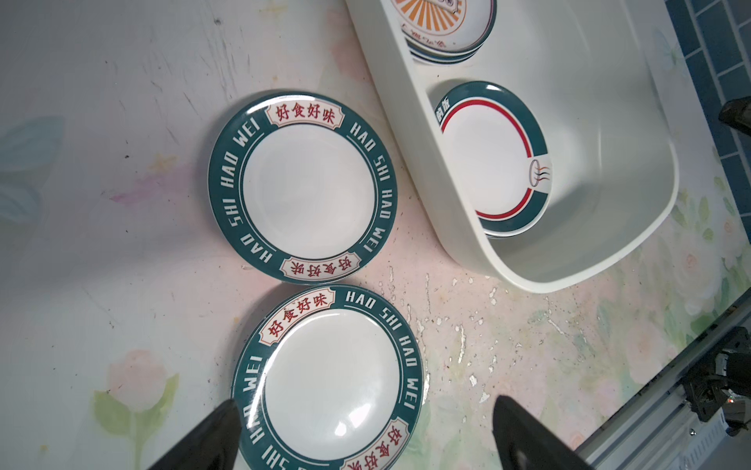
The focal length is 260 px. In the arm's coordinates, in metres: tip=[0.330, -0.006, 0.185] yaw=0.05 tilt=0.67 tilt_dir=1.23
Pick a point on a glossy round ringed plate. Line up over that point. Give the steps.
Glossy round ringed plate: at (327, 384)
Spot straight below the gripper: (312, 339)
Error right in the picture: about 0.016 m
Error up in the picture: about -0.040 m
Picture right, in the arm's axes = (cos(yaw), sin(yaw)) = (cos(0.05), sin(0.05)) = (0.999, 0.050)
Picture up, in the arm's axes = (-sin(yaw), cos(yaw)) = (-0.050, 0.999)
Move = error right * picture right + error up * picture up = 0.016 * (0.999, 0.050) + (-0.040) * (-0.050, 0.999) = (0.018, -0.039) m
Goal = tip + move = (0.330, -0.006) + (0.018, -0.039) = (0.348, -0.045) m
Length of the move = sqrt(0.018^2 + (-0.039)^2) = 0.043 m
Lined up already (within 0.02 m)? 0.043 >= 0.02, so no
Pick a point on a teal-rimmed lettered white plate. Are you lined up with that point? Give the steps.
Teal-rimmed lettered white plate: at (496, 147)
Spot straight below the gripper: (312, 339)
Error right in the picture: about 0.224 m
Error up in the picture: about 0.212 m
Picture right, in the arm's axes = (cos(yaw), sin(yaw)) = (cos(0.05), sin(0.05)) = (0.999, 0.050)
Picture up, in the arm's axes = (-sin(yaw), cos(yaw)) = (-0.050, 0.999)
Move = error right * picture right + error up * picture up = 0.224 * (0.999, 0.050) + 0.212 * (-0.050, 0.999) = (0.213, 0.223) m
Goal = tip + move = (0.330, -0.006) + (0.213, 0.223) = (0.543, 0.217) m
Length of the move = sqrt(0.213^2 + 0.223^2) = 0.308 m
Lined up (within 0.02 m)? 0.308 >= 0.02, so no
